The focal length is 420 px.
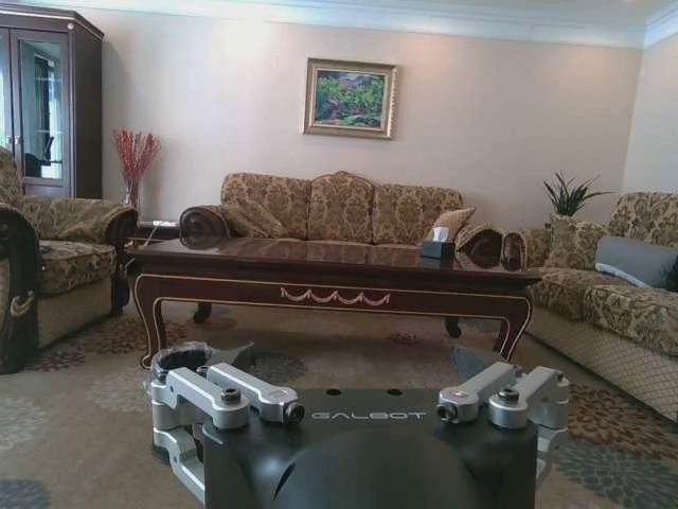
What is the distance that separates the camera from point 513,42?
3587 millimetres

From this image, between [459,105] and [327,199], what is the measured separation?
1.46 m

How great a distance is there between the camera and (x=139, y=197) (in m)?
3.68

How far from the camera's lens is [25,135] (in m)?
3.26

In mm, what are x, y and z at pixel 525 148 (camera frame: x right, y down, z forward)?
(1717, -964, 3682)

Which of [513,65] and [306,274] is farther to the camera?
[513,65]

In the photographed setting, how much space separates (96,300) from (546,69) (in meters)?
3.91

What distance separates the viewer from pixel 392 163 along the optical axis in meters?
3.69

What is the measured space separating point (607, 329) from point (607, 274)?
52.0 centimetres

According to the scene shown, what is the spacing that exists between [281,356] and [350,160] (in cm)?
220.7

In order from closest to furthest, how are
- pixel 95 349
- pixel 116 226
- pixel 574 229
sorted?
1. pixel 95 349
2. pixel 116 226
3. pixel 574 229

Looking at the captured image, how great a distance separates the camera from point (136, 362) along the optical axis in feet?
5.87

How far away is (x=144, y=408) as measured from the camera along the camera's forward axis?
1.41m

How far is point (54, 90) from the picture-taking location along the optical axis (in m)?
3.23

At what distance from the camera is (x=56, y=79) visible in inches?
126.47

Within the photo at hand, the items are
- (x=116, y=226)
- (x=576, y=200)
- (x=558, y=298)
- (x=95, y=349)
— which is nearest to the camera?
(x=95, y=349)

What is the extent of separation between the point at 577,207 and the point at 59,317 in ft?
12.19

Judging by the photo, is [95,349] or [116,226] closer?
[95,349]

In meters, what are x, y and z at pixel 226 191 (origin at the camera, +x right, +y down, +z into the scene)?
(-0.883, -0.538, 3.404)

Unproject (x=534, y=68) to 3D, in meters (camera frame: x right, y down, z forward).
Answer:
(1.764, -1.657, 3.612)

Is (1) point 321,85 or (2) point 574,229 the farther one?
(1) point 321,85

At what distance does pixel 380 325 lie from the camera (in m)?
2.62

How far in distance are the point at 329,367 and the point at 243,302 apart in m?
0.50
